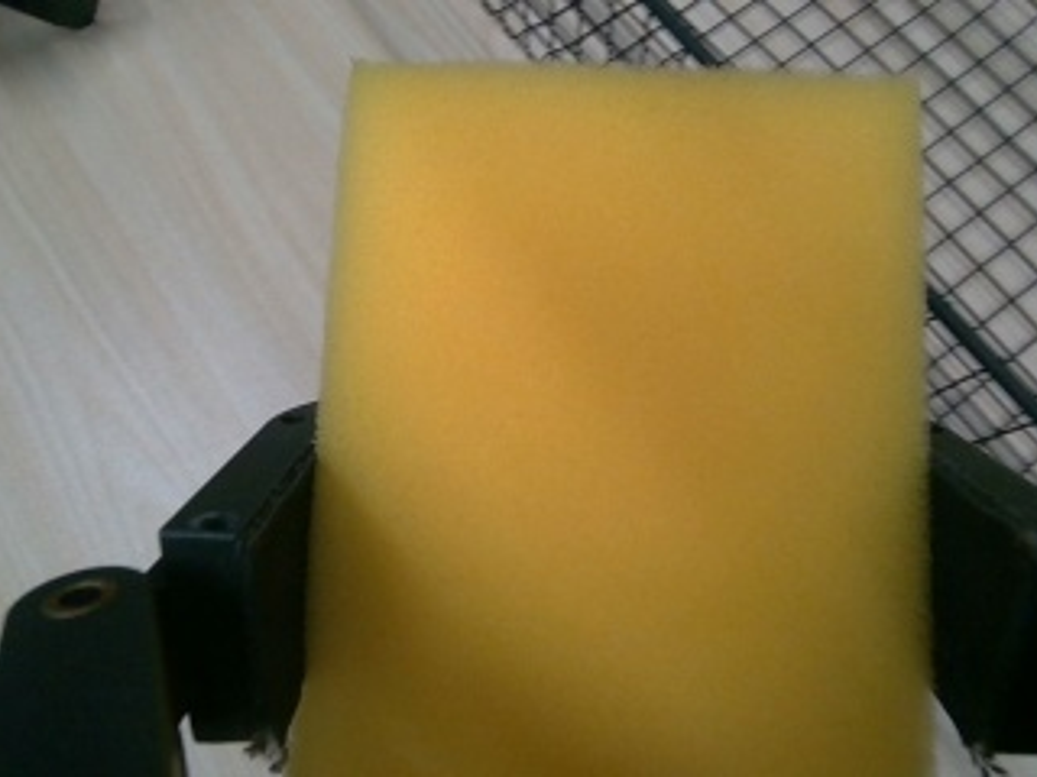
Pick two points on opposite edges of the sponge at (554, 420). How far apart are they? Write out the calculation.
True size ~ 6.1 cm
Edges: (322, 420), (925, 420)
Size in the image = 925 - 322 = 603 px
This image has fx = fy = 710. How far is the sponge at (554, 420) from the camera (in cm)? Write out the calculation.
Distance = focal length * true size / size in the image = 710 * 6.1 / 603 = 7.2 cm
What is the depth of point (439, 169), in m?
0.071
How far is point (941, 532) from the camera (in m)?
0.071
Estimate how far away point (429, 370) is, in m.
0.071
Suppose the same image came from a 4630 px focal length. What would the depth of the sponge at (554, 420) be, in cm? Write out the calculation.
Distance = focal length * true size / size in the image = 4630 * 6.1 / 603 = 46.8 cm
